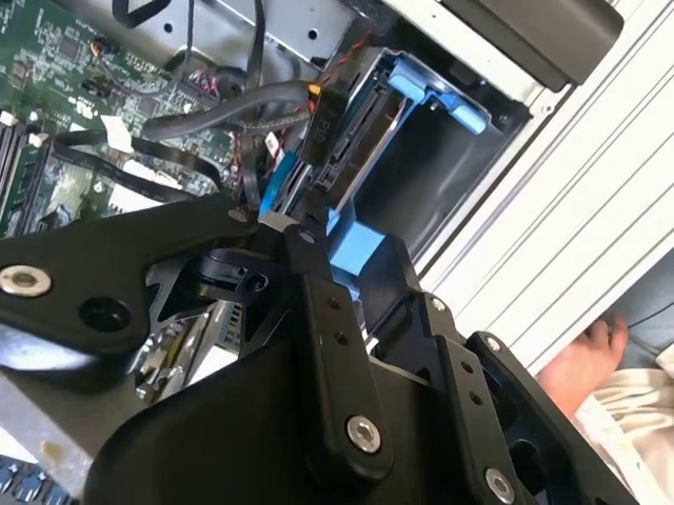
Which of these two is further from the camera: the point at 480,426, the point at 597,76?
the point at 597,76
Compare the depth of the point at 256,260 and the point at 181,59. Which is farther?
the point at 181,59
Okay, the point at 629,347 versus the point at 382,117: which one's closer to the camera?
the point at 382,117
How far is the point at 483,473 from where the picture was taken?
6.8 cm
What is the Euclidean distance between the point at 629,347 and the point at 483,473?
78.4 cm
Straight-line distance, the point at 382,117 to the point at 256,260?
11.1 cm
